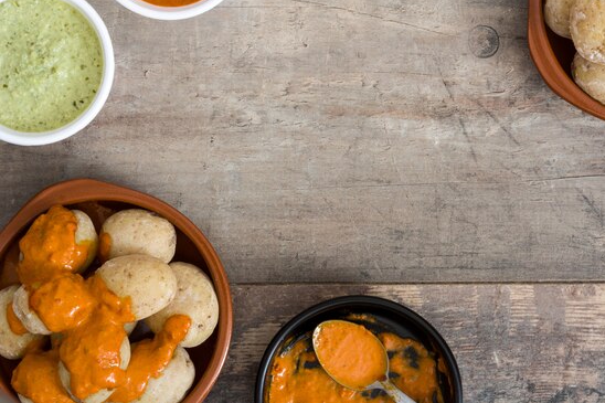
Q1. i need the depth for the potato with orange sauce at 190,305
a: 117 centimeters
b: 67 centimeters
A1. b: 67 centimeters

Q2. For a two-finger grasp, how wide is the potato with orange sauce at 190,305?
a: 4 centimeters
b: 2 centimeters
c: 8 centimeters
d: 1 centimeter
A2. a: 4 centimeters

